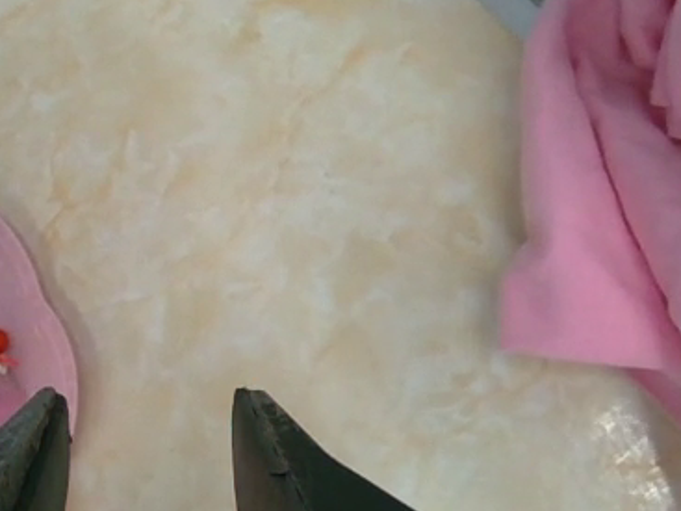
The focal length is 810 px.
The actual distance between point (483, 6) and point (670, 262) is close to 15.9 centimetres.
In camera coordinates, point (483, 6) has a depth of 40.4 centimetres.
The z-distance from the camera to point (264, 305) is 38.6 centimetres.
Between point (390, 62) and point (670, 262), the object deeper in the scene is point (390, 62).
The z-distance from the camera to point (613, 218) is 33.4 centimetres.
